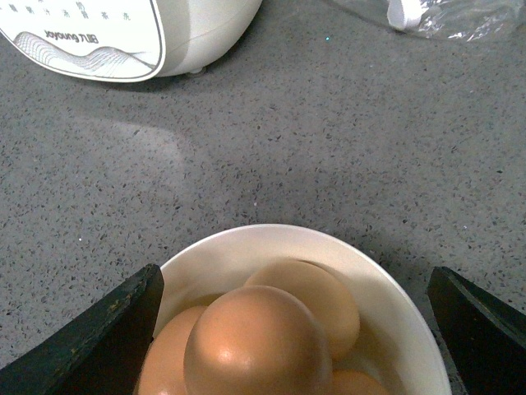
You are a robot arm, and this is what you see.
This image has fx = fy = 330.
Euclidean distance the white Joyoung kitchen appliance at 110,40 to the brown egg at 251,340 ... 22.6 cm
